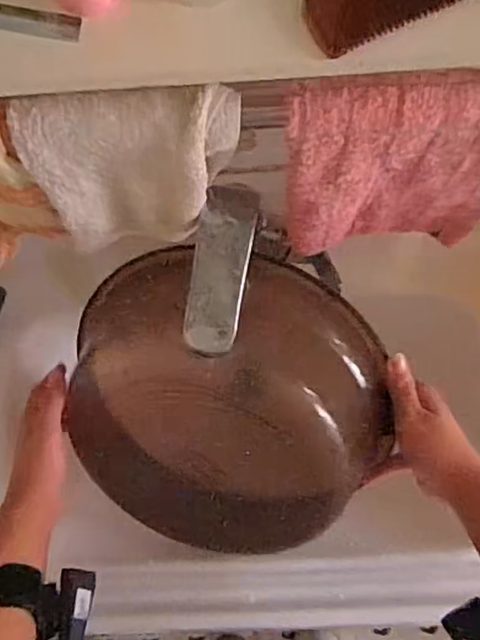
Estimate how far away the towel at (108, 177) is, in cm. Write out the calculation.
Edges: (10, 138), (240, 138)
Real size ≈ 15.9 cm
Size in the image = 240 − 10 = 230 px
Focal length ≈ 630 px
Depth = focal length × real size / size in the image = 630 × 15.9 / 230 = 43.6 cm
